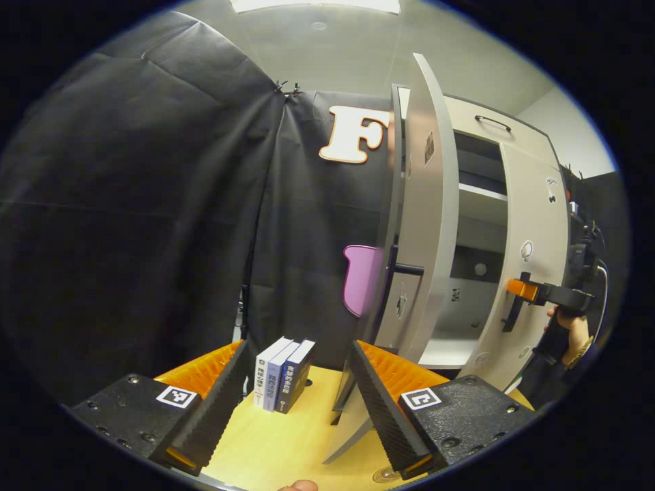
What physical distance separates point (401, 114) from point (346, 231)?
441mm

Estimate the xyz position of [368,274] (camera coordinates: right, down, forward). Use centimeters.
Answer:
(13.6, 10.6, 69.7)

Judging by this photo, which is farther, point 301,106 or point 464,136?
point 301,106

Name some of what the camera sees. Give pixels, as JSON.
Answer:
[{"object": "coaster", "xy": [387, 472]}, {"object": "cabinet", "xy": [481, 129]}, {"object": "table", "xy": [290, 437]}]

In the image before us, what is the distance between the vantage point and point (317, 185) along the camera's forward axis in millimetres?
723

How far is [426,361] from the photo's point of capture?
0.379m

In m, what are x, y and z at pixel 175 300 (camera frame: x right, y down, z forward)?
(-0.376, 0.156, 0.430)

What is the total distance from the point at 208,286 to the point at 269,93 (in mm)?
802

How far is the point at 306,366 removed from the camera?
0.536 m

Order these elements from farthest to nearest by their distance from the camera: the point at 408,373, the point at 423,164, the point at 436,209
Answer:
1. the point at 423,164
2. the point at 436,209
3. the point at 408,373

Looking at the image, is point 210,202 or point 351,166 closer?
point 210,202

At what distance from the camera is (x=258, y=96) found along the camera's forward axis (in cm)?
55.0

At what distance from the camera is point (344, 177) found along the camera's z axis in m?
0.706

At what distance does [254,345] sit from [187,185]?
65.3 centimetres

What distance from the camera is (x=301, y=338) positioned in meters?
0.742

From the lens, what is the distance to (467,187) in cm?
40.6

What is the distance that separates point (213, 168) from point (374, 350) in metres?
0.545

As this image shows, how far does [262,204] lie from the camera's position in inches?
26.47
